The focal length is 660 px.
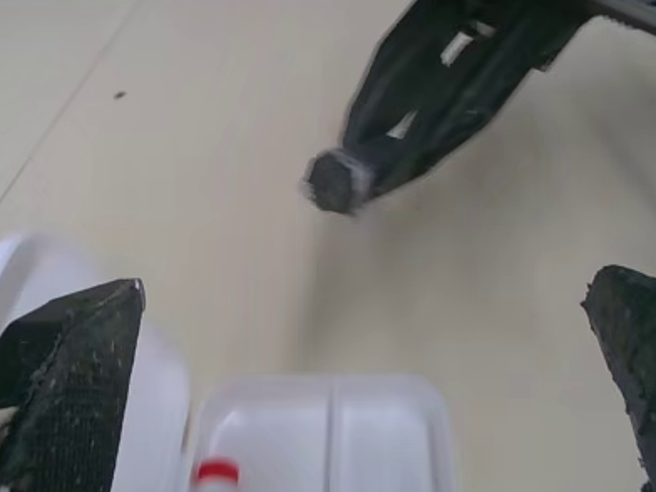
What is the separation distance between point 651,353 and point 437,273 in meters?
0.210

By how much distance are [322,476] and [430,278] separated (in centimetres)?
10.5

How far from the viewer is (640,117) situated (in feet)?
1.210

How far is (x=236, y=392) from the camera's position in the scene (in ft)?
0.820

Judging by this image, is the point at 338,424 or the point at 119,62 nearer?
the point at 338,424

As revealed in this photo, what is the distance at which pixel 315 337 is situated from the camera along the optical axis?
0.279 m

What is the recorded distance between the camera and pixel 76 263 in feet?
0.635

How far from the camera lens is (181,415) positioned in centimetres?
24.4

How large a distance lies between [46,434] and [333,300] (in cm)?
22.8

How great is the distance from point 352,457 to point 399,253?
0.107 metres

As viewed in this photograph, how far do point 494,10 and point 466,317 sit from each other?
12.6cm

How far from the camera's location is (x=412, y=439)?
234mm

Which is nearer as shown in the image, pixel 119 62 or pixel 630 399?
pixel 630 399

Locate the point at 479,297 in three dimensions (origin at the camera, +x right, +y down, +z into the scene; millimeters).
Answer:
(64, 22, 284)

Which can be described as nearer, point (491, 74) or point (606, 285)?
point (606, 285)

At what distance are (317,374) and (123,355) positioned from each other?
0.177m

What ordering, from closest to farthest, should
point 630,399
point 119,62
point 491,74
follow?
point 630,399 < point 491,74 < point 119,62

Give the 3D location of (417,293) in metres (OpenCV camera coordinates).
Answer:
(0.039, 0.021, 0.289)

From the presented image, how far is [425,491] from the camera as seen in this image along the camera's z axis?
0.221 metres

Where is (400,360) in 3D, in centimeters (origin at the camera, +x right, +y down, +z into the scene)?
(2.9, 4.6, 26.5)

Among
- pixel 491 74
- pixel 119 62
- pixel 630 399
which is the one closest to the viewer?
pixel 630 399

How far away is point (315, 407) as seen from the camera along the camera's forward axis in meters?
0.244

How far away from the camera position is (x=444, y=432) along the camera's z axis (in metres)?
0.235
